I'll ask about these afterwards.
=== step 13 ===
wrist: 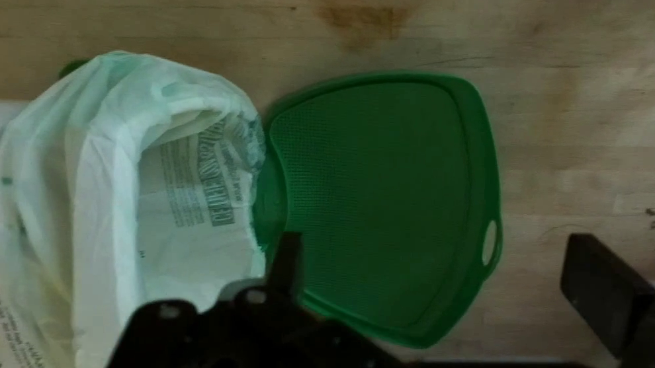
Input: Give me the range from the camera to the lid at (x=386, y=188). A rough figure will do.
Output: About 0.44 m.
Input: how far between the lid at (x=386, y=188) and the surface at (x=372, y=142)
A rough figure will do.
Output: About 0.05 m.
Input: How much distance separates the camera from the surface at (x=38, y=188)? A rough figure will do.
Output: About 0.26 m.
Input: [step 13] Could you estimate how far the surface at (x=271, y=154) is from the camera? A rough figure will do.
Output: About 0.44 m.
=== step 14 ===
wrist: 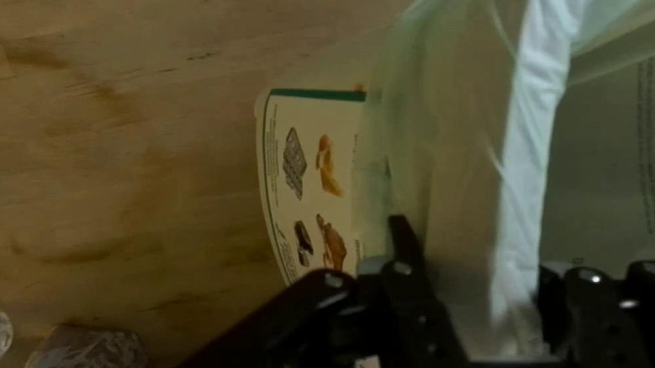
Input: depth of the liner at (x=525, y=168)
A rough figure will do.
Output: About 0.11 m.
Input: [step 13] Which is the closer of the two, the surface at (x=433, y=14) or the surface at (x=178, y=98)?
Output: The surface at (x=178, y=98).
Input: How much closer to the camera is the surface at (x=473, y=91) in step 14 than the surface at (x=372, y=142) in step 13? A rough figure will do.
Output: 0.30 m.
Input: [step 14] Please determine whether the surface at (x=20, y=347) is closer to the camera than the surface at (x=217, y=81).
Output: No.
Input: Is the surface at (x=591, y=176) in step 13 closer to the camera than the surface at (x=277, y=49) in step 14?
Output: No.
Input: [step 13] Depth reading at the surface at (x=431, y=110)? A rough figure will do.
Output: About 0.40 m.
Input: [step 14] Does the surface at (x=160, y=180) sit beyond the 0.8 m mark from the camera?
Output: No.
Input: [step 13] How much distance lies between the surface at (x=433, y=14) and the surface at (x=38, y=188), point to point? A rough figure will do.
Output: About 0.30 m.
